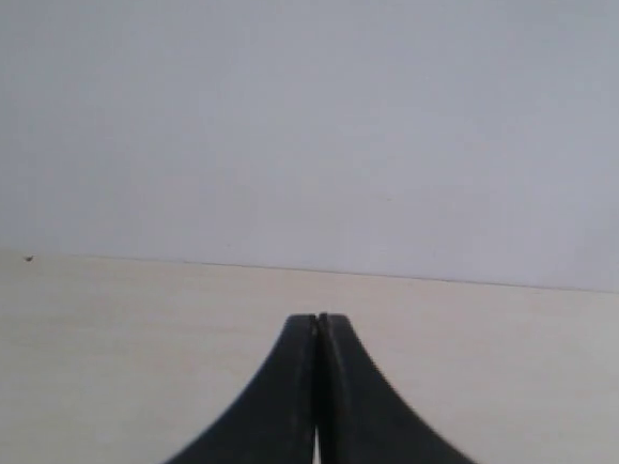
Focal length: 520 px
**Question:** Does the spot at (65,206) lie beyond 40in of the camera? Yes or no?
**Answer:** no

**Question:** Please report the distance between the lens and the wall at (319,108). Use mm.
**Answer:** 509mm

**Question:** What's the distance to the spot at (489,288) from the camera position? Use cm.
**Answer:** 69.3cm

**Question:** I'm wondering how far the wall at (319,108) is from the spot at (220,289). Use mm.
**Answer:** 255mm

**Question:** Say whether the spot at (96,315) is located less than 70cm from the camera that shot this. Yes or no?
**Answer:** yes

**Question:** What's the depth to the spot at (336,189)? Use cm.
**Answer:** 58.0cm

